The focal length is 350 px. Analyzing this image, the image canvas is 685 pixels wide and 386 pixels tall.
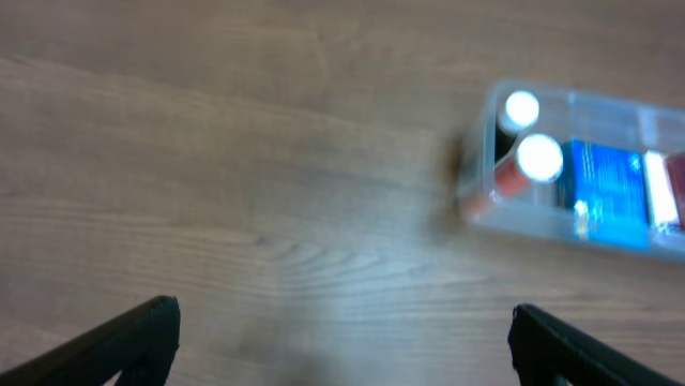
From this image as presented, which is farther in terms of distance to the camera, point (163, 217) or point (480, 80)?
point (480, 80)

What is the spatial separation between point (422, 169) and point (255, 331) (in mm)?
254

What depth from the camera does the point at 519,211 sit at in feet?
1.025

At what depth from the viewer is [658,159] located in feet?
1.289

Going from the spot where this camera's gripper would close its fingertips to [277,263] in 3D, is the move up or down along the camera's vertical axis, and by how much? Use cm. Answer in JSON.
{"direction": "down", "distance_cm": 3.9}

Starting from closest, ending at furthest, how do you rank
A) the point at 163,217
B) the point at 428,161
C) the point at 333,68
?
the point at 163,217, the point at 428,161, the point at 333,68

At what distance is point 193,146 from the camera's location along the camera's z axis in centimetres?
40.1

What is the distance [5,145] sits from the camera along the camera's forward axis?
385 millimetres

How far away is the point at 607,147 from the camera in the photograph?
0.401 m

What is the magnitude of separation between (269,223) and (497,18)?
0.434 metres

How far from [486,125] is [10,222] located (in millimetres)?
492

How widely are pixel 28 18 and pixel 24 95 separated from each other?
0.380ft

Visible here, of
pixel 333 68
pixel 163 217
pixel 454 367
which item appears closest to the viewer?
pixel 454 367

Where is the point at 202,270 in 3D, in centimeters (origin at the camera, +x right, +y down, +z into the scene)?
(-14.6, 7.9, 35.7)

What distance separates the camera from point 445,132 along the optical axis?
0.432 meters

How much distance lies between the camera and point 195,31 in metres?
0.452

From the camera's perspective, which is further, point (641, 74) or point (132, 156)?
point (641, 74)

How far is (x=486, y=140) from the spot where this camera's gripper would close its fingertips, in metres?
0.274

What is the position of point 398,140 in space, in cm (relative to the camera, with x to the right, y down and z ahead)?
(6.6, -6.4, 42.3)

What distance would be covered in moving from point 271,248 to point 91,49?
0.344 metres

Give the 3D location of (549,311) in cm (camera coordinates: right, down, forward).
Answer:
(22.1, 12.6, 37.1)

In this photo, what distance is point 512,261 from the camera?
0.385m

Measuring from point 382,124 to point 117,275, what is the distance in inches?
13.13

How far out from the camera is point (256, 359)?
0.335 meters

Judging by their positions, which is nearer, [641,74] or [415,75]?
[415,75]

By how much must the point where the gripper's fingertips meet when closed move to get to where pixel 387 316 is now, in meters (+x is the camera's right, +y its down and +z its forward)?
(0.046, 0.092, 0.261)

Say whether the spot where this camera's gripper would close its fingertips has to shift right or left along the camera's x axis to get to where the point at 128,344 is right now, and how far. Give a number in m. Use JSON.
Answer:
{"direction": "left", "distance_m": 0.045}
